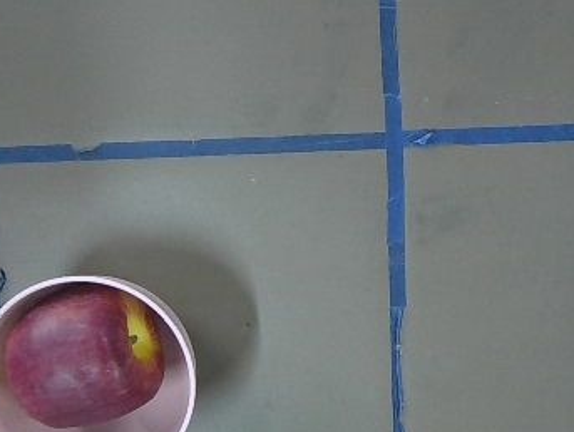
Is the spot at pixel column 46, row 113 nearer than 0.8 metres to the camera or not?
yes
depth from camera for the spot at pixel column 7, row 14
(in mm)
approx. 467 millimetres
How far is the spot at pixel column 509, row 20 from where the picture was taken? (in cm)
approx. 43.6 centimetres
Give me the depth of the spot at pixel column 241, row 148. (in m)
approx. 0.462 metres
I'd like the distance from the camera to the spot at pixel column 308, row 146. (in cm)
approx. 45.8 centimetres
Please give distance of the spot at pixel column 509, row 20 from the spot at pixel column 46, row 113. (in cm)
approx. 27.5 centimetres
